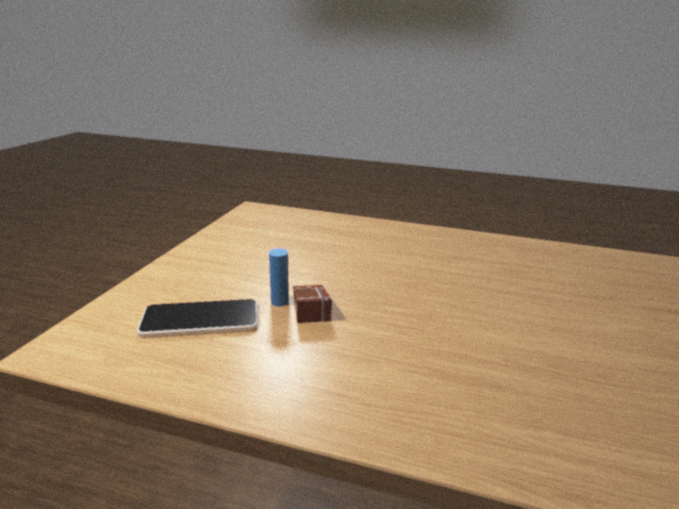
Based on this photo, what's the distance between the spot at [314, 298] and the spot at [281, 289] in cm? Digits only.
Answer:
5.3
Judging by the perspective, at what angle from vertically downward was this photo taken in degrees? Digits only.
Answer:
65
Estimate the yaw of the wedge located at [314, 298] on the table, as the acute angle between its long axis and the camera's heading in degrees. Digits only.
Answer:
9
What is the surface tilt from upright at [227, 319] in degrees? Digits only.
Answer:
90
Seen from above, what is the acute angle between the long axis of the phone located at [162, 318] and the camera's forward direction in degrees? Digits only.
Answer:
80
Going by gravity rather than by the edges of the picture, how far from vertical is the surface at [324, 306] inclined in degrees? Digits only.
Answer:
0
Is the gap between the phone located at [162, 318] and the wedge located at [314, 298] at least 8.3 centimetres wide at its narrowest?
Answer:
No.
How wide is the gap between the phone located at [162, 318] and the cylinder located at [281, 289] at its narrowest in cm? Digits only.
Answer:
1.9
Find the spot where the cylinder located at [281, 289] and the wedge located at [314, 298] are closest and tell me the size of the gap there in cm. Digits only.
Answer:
0.7
